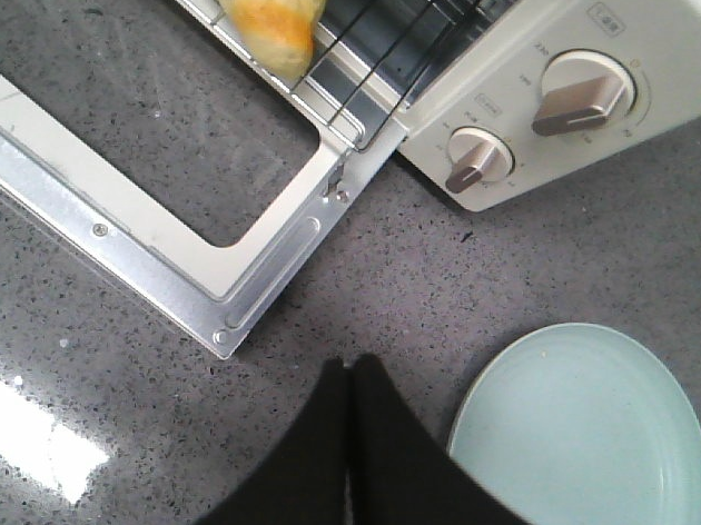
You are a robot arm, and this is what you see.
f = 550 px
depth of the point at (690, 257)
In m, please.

0.428 m, roughly.

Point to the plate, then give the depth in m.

(575, 431), 0.359 m

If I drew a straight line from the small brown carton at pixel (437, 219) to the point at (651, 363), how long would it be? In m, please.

I don't see the small brown carton anywhere in the frame.

